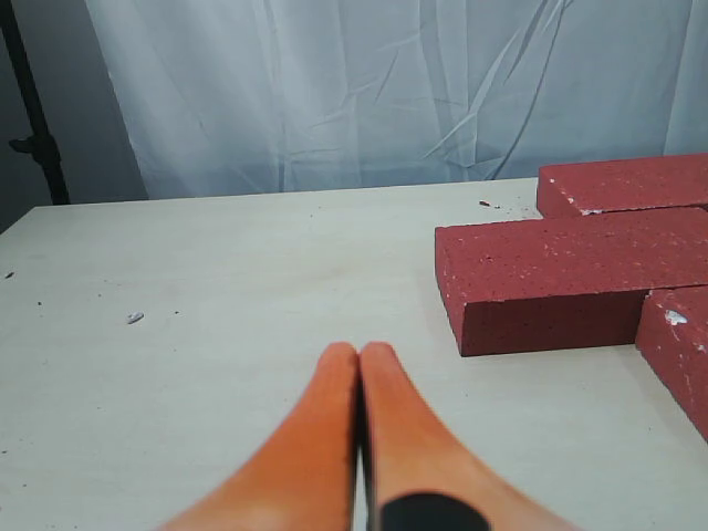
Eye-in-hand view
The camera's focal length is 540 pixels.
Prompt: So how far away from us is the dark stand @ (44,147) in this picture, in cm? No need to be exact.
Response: About 73 cm.

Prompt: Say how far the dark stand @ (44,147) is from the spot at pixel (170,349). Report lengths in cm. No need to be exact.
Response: About 44 cm.

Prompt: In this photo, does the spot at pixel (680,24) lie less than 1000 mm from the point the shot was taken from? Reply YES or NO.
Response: YES.

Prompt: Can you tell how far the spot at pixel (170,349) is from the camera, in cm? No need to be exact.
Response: About 44 cm.

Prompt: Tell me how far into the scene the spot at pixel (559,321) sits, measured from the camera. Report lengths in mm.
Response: About 399 mm.

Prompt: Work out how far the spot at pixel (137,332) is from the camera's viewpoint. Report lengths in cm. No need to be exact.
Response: About 47 cm.

